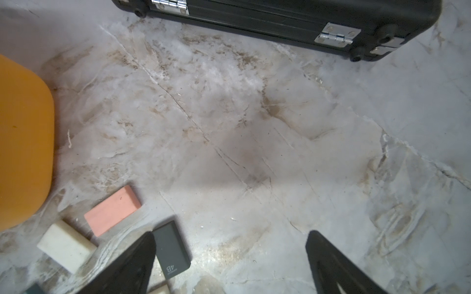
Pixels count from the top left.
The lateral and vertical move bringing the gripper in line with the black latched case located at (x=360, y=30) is 5 inches right and 4 inches up.
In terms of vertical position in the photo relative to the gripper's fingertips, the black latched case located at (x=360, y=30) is further up.
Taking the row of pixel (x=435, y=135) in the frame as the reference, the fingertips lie below it.
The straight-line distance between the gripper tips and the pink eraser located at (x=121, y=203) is 5 inches.
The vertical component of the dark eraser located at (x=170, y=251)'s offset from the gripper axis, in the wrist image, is 3 inches down.
